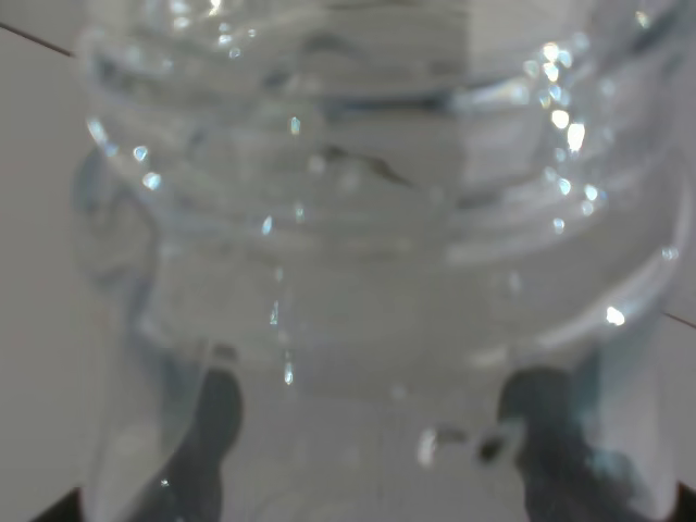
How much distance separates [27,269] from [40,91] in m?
0.088

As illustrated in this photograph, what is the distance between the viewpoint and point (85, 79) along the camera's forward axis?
32.4 cm

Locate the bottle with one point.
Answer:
(380, 216)

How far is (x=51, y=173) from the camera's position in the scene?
1.026ft

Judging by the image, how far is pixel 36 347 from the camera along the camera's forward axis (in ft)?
0.934

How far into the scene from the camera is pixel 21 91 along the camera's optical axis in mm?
320

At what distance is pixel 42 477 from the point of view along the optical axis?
0.268 m

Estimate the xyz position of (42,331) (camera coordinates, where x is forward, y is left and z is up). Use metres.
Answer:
(0.287, 0.132, -0.030)

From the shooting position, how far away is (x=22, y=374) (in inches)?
11.03

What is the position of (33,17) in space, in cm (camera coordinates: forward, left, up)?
(32.5, 15.4, 11.9)

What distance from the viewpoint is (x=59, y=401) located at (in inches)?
10.98

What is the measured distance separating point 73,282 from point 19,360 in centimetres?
3.9

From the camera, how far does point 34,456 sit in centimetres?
27.0

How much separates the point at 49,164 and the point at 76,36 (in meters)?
0.067
